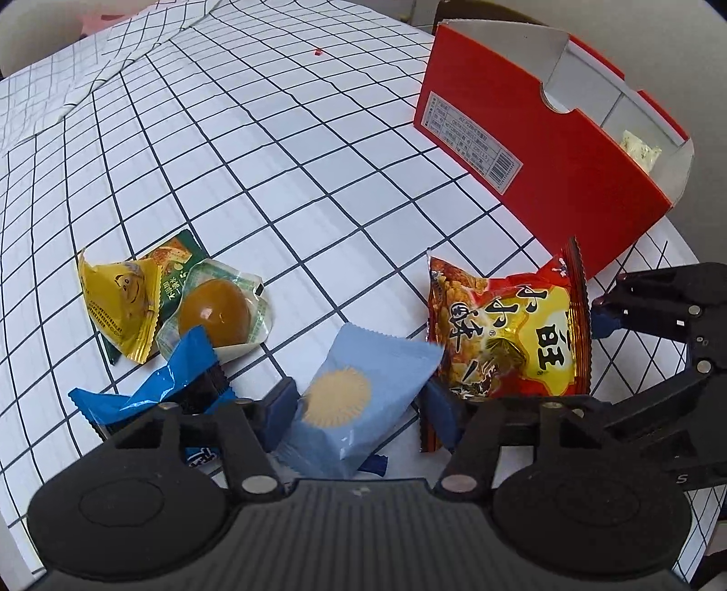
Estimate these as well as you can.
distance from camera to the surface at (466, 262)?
About 22.2 centimeters
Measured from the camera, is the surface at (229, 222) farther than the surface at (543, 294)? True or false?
True
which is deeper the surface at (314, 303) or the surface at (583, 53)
The surface at (583, 53)
